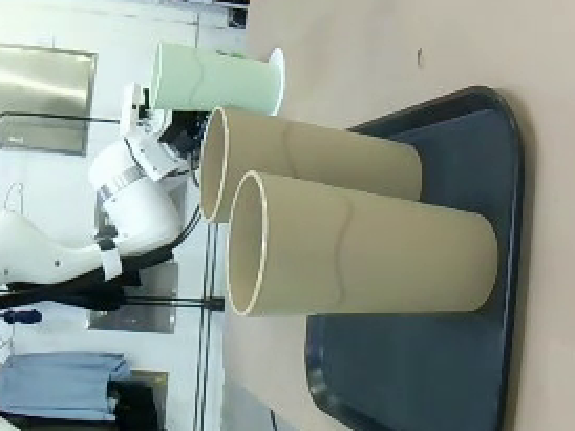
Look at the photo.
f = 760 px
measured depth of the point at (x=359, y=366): 656 mm
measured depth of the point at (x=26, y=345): 4026 mm
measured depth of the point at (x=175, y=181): 1133 mm
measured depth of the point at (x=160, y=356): 4210 mm
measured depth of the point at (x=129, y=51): 4240 mm
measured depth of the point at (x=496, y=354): 450 mm
